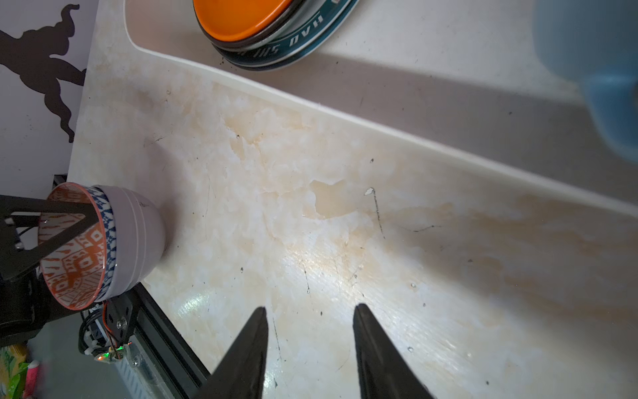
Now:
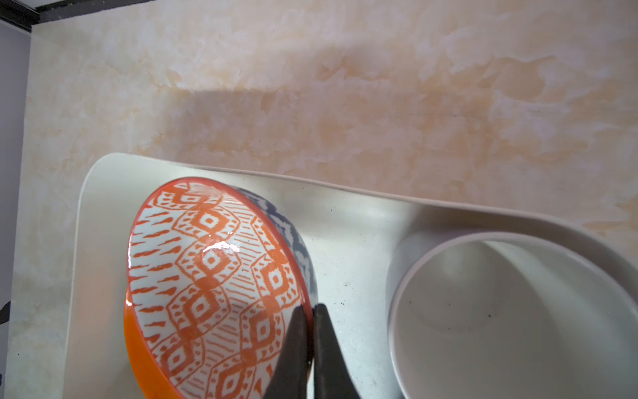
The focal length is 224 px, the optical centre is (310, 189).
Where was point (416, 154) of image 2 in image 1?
out of view
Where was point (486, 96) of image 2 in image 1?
out of view
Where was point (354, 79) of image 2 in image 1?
out of view
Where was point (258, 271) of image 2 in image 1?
out of view
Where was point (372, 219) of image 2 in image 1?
out of view
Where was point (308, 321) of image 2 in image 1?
on the gripper
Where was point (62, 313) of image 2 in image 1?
[131, 46]
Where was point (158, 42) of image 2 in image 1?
out of view
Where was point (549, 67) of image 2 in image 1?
out of view
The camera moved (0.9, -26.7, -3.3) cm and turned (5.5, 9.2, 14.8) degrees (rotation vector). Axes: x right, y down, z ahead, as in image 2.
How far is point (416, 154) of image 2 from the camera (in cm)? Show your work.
Same point in image 1: out of view, so can't triangulate
Depth by eye: about 17.8 cm
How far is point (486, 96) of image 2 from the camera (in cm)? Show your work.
Same point in image 1: out of view, so can't triangulate
Depth by eye: about 16.3 cm
